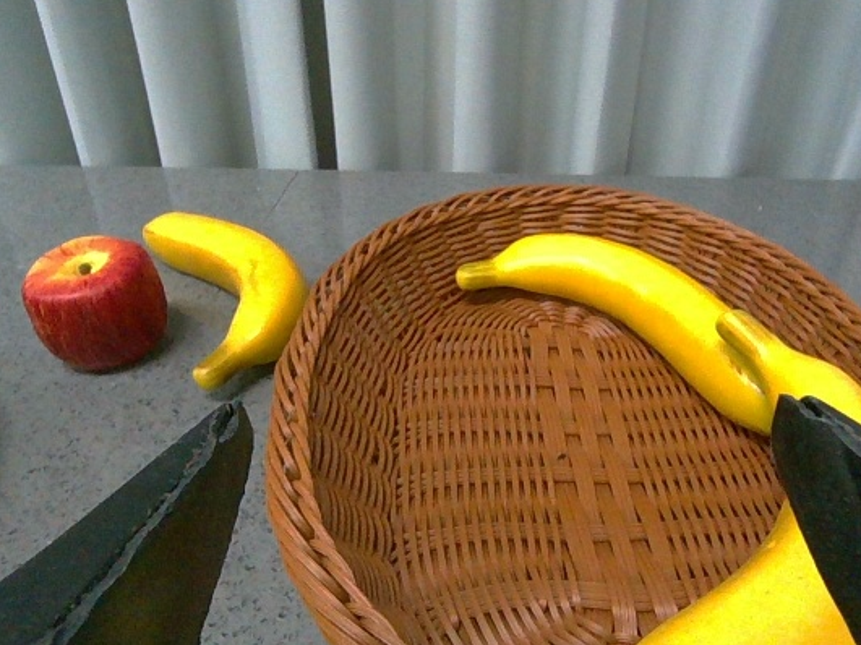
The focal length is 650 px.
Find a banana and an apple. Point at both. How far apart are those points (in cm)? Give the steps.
Banana: at (214, 250), depth ≈ 40.9 cm
Apple: at (91, 294), depth ≈ 33.0 cm
Offset in the image plane ≈ 4.4 cm
Depth offset = 40.9 - 33.0 = 7.9 cm
Straight-line distance = sqrt(offset in the image plane^2 + depth offset^2) = sqrt(4.4^2 + 7.9^2) = 9.0 cm
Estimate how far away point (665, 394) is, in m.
0.33
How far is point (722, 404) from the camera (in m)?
0.30
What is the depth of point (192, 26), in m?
0.59
